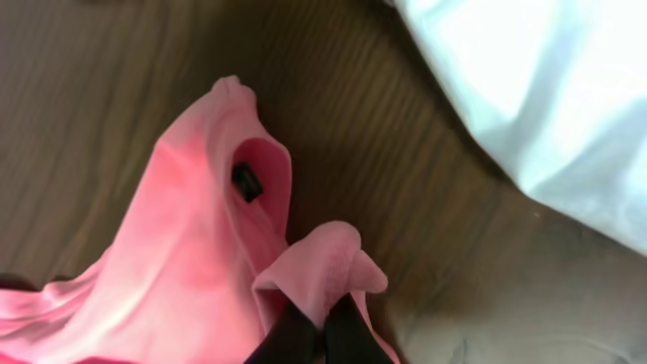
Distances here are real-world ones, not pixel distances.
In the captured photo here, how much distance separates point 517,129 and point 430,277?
2.52 inches

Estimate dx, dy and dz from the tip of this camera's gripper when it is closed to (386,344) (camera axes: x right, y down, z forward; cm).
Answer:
(2.7, 3.2, 3.9)

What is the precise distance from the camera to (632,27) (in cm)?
9.5

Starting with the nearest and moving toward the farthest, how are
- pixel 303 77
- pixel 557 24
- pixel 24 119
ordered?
pixel 557 24 < pixel 303 77 < pixel 24 119

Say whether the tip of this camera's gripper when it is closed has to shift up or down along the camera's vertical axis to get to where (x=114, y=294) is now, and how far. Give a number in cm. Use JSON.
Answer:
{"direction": "down", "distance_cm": 2.3}

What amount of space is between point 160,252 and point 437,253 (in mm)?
128

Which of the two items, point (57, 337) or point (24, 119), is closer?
point (57, 337)

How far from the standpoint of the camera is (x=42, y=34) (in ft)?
0.702

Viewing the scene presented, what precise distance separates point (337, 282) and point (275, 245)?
6.5 cm

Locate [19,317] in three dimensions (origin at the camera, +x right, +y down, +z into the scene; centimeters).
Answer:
(-17.5, 8.0, 18.9)

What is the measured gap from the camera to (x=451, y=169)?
0.435 feet

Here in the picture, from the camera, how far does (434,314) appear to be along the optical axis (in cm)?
13.0

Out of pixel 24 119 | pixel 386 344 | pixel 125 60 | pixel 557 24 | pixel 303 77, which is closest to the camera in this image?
pixel 557 24

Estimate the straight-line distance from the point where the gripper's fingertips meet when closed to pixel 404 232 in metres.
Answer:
0.056

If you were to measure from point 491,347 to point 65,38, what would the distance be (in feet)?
0.943

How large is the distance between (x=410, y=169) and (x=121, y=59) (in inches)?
6.97

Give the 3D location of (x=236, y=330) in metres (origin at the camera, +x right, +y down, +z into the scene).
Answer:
(-0.038, 0.067, 0.147)

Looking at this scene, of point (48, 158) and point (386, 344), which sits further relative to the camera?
point (48, 158)

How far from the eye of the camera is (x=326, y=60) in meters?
0.153

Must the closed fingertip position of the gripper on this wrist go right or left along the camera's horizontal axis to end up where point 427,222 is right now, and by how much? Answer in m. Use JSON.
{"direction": "right", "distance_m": 0.044}

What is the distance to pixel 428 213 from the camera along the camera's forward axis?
134 millimetres

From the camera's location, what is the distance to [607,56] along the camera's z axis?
0.095 metres

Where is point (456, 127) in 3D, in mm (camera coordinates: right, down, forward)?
(55, -21, 133)

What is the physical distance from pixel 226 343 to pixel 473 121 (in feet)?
0.457

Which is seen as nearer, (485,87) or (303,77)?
(485,87)

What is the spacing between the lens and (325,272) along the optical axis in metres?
0.085

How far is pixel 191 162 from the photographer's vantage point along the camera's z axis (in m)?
0.153
